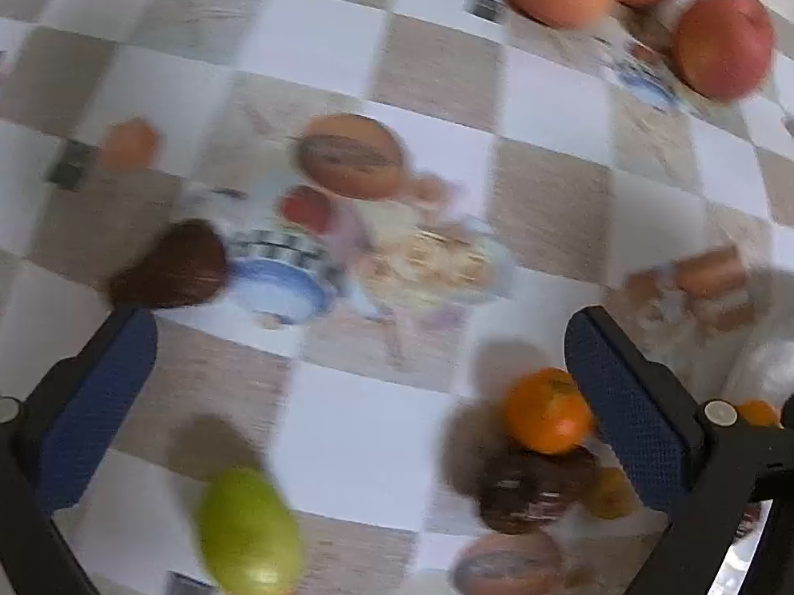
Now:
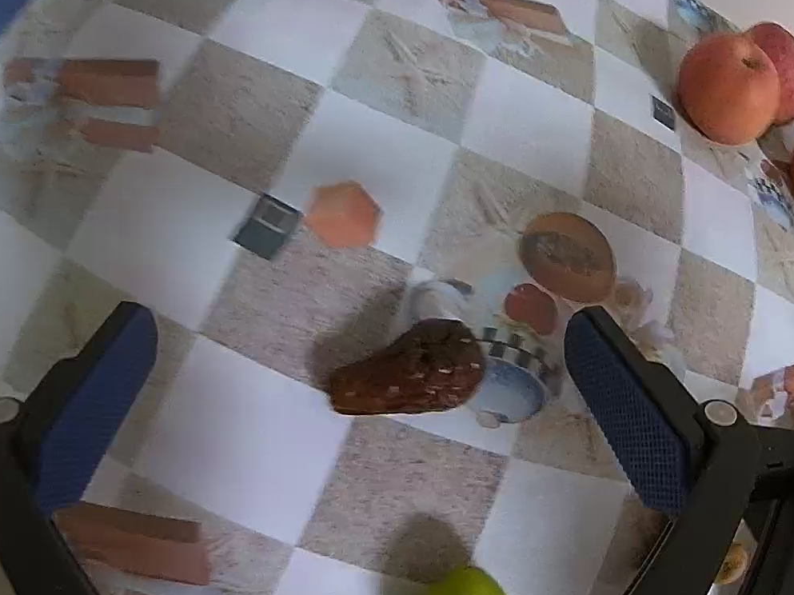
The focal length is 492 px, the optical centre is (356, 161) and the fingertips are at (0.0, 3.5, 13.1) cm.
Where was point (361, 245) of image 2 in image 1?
[142, 168]
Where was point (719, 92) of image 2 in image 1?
out of view
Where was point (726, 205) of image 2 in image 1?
[567, 90]
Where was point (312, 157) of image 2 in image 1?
[107, 101]
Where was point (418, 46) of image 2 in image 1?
out of view
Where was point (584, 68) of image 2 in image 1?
out of view
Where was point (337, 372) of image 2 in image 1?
[117, 278]
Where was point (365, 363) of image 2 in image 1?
[136, 267]
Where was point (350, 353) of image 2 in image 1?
[128, 260]
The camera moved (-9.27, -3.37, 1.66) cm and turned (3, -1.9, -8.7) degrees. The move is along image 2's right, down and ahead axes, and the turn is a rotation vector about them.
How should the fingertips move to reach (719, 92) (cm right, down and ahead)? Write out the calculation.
In image 1: out of view, so can't triangulate
Depth: about 23.0 cm
Right of the camera: about 21.3 cm
Down from the camera: about -4.1 cm
Offset = (right, down, depth) - fingertips = (21.3, -4.1, 23.0) - (0.0, 3.5, 13.1) = (21.3, -7.6, 9.9) cm
Would the fingertips close on that exact spot? no
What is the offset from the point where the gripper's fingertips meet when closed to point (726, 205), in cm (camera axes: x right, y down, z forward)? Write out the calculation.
In image 1: (567, 90)
Lens distortion: too large to triangulate
Depth: about 23.1 cm
Right of the camera: about 22.0 cm
Down from the camera: about 2.6 cm
Offset = (right, down, depth) - fingertips = (22.0, 2.6, 23.1) - (0.0, 3.5, 13.1) = (22.0, -0.9, 10.0) cm
Would the fingertips close on that exact spot? no
